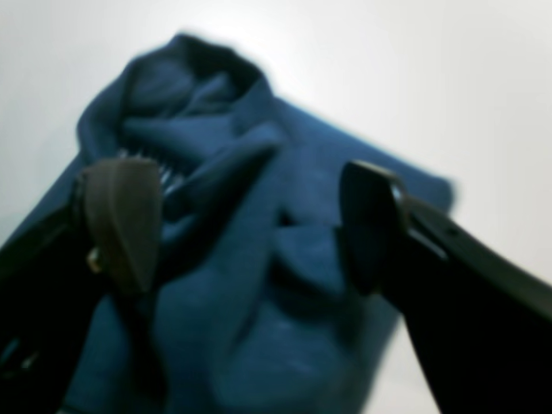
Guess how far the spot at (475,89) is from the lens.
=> 0.252 metres
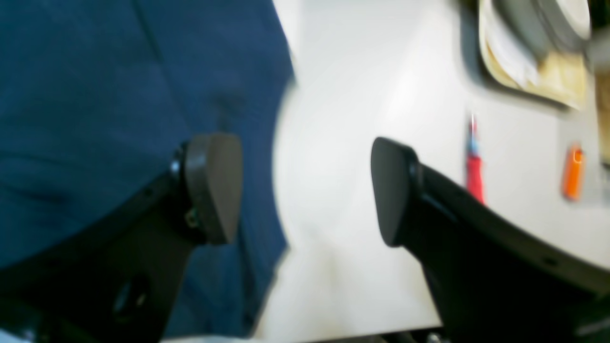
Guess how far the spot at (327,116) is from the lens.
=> 0.237 metres
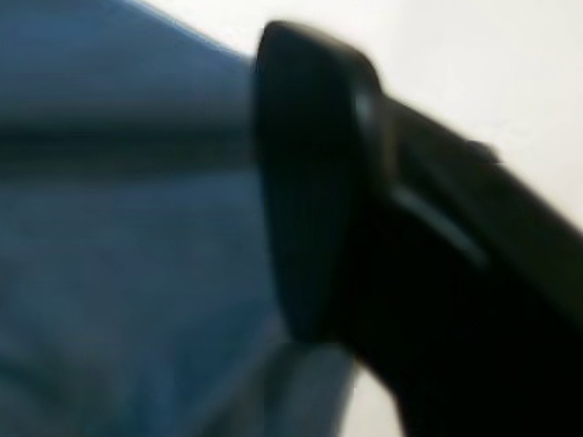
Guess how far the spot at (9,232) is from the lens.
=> 0.197 metres
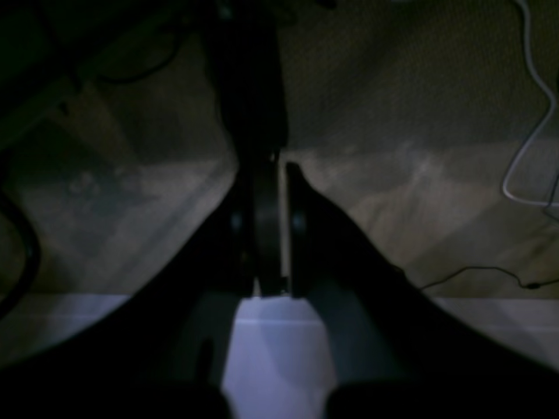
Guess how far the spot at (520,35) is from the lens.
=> 0.504 metres
